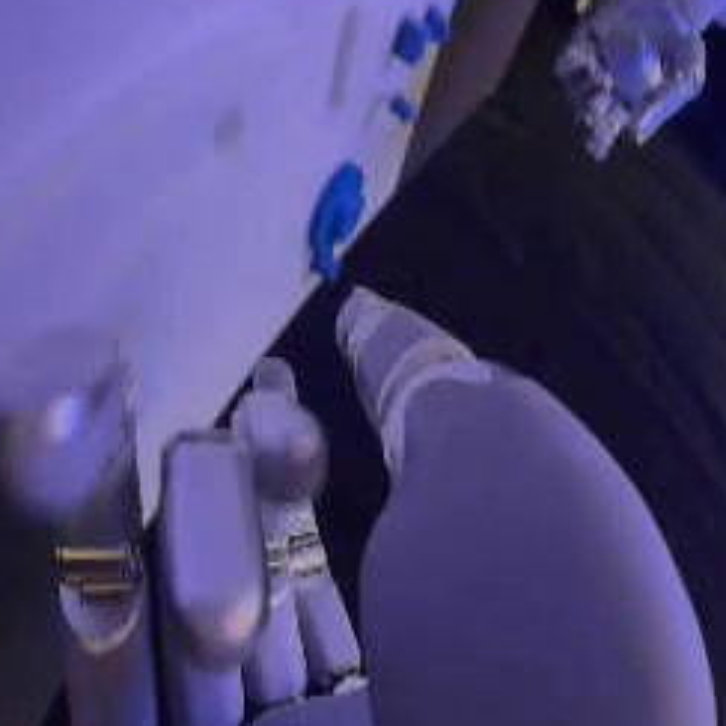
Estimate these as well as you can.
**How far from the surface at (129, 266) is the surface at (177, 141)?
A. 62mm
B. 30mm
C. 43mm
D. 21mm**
C

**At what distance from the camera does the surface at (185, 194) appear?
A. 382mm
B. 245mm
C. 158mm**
C

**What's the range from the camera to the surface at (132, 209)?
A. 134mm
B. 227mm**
A

